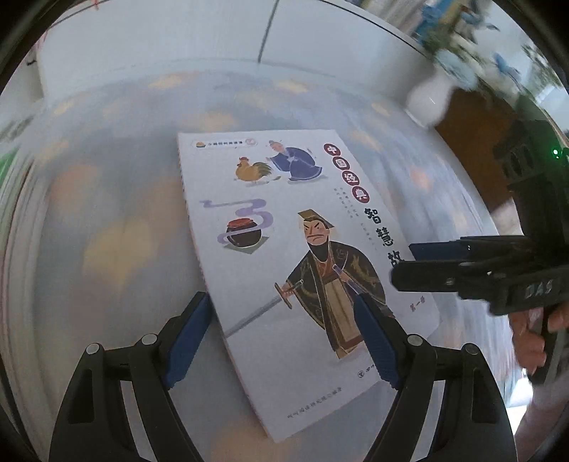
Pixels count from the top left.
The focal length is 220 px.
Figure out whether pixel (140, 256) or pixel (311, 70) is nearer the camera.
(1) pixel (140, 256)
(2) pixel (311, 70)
1
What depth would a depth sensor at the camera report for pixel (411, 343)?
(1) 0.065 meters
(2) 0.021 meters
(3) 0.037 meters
1
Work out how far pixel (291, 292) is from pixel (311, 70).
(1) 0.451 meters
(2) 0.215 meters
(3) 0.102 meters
1
